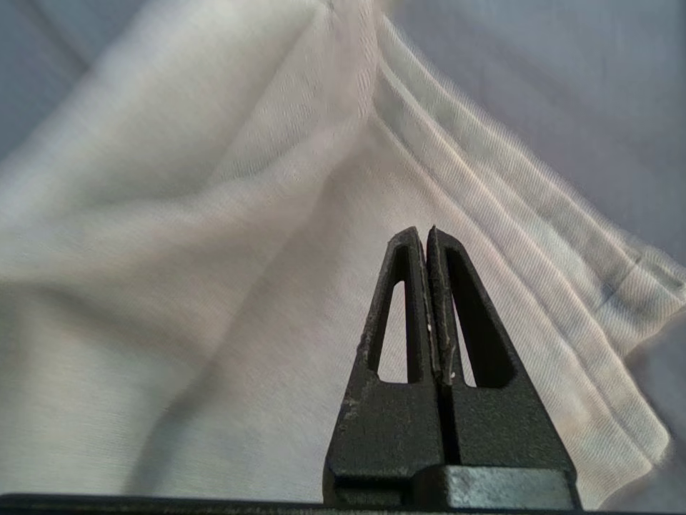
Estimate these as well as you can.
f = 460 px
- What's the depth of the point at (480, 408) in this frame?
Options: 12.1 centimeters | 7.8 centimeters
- 7.8 centimeters
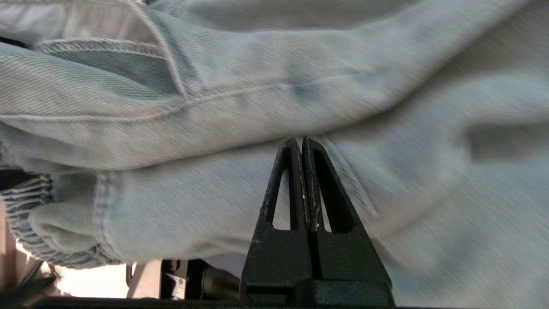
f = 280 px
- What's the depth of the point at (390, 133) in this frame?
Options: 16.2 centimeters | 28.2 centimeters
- 16.2 centimeters
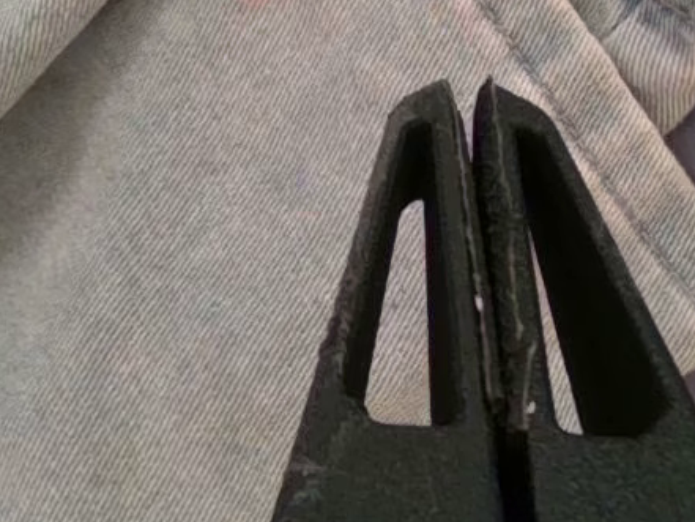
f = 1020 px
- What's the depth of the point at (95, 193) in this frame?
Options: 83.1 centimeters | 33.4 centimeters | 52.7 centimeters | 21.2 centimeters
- 21.2 centimeters
